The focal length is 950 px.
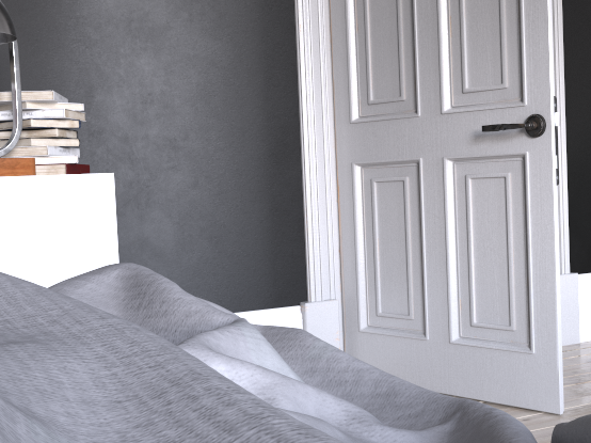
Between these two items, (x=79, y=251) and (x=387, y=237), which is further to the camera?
(x=387, y=237)

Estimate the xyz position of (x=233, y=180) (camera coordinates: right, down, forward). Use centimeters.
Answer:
(-24, -16, 375)

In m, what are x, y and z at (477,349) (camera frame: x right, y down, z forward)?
(0.66, 0.47, 3.42)

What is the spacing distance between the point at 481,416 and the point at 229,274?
3015 millimetres

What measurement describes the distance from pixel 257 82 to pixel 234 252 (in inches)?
26.8

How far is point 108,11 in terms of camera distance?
353cm

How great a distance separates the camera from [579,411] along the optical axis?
3.21m

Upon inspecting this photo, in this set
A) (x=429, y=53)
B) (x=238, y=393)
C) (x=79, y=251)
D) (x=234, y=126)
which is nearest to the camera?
(x=238, y=393)

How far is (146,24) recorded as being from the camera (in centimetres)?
359

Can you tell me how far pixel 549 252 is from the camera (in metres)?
3.15

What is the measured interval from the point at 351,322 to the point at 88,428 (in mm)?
3373

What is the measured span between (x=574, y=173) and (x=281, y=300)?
1642 millimetres

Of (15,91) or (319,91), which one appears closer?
(15,91)

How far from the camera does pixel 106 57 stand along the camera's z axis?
11.6ft

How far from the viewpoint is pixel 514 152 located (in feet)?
10.6

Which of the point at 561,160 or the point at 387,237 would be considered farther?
the point at 561,160

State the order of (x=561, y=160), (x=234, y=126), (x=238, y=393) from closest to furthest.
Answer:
1. (x=238, y=393)
2. (x=234, y=126)
3. (x=561, y=160)

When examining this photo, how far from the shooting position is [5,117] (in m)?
3.08

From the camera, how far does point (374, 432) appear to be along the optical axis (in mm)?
791

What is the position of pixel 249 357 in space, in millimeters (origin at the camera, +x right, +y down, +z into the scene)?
(-44, 129, 903)

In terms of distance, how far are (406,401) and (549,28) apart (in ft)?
8.03

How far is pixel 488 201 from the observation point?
3.37 metres

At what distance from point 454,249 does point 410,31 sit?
0.85m
